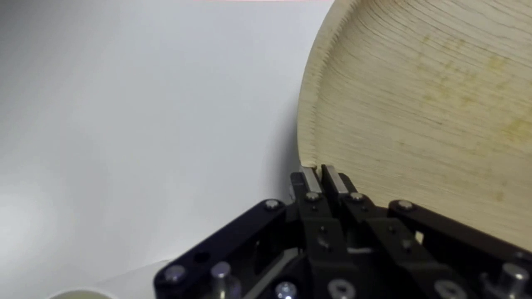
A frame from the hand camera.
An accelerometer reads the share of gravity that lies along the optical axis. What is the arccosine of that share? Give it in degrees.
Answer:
10 degrees
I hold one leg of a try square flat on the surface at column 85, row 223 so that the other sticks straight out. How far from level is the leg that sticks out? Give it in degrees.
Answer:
90 degrees
